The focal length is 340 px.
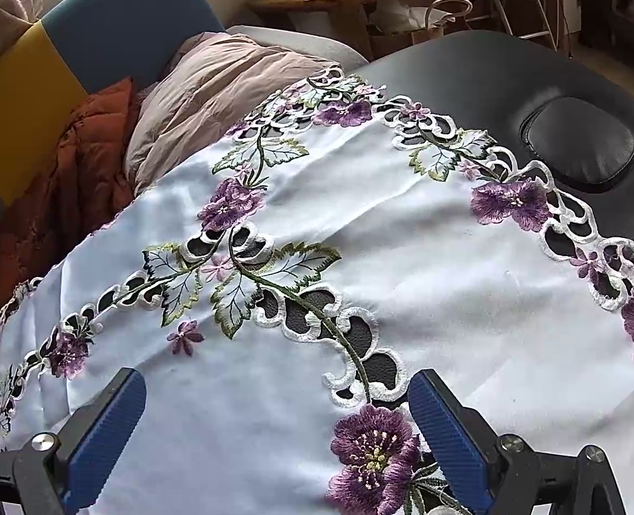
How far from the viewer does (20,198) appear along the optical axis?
1.893 ft

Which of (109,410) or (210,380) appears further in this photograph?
(210,380)

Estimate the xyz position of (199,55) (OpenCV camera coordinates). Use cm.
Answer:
(-19.3, -35.9, 49.0)

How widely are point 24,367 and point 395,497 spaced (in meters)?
0.376

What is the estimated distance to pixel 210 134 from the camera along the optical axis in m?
0.427

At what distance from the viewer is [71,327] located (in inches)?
10.29

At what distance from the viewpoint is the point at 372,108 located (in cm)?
31.4

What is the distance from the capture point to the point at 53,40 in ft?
1.640

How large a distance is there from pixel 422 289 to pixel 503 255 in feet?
0.194

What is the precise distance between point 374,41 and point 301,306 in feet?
2.779

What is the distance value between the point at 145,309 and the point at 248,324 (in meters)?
0.100

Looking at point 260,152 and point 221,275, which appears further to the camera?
point 260,152

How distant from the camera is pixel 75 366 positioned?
0.233 meters

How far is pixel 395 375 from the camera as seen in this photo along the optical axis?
0.564ft

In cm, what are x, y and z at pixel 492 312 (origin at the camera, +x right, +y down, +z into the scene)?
(10.2, 3.0, 17.4)

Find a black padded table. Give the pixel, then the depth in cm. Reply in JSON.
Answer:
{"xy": [525, 83], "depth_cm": 29.2}

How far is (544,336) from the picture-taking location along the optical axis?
15.5 centimetres

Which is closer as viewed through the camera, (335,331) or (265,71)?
(335,331)
